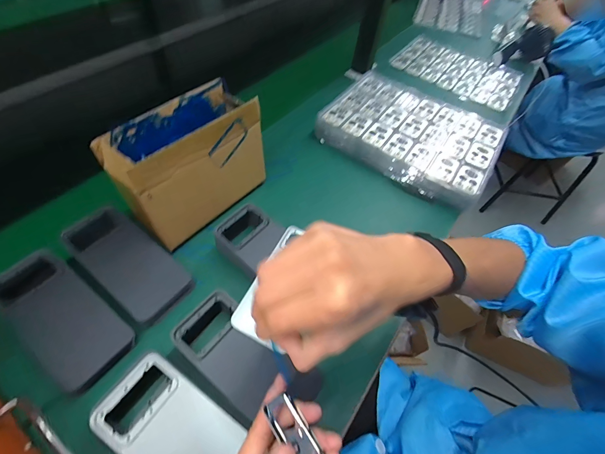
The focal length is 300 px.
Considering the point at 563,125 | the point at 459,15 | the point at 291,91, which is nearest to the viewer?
the point at 291,91

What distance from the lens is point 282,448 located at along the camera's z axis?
20.4cm

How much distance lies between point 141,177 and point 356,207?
0.378 meters

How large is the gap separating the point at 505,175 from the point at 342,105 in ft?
4.261

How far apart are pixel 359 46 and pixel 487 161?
1.306ft

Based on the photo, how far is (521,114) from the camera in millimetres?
1194

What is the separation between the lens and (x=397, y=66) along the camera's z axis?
798 millimetres

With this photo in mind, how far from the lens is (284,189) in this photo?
1.966 feet

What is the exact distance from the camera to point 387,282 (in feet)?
0.645

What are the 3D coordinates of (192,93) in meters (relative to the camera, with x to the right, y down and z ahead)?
(-0.145, -0.176, 0.399)

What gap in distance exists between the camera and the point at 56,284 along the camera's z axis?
355 millimetres

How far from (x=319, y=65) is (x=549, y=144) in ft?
3.526

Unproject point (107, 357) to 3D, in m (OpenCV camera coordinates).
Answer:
(-0.211, 0.141, 0.327)

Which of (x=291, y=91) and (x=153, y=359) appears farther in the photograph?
(x=291, y=91)

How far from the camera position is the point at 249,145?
434 millimetres

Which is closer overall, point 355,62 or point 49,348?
point 49,348

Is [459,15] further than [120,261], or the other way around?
[459,15]

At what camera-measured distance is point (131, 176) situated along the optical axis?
31.8cm

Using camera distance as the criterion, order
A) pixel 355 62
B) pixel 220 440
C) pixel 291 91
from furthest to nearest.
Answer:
pixel 291 91 > pixel 355 62 > pixel 220 440

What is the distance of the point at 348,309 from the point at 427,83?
756 millimetres

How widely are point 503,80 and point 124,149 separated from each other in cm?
89.6

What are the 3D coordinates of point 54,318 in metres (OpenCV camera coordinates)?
(-0.280, 0.103, 0.340)

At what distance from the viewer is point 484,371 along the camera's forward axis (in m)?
1.118
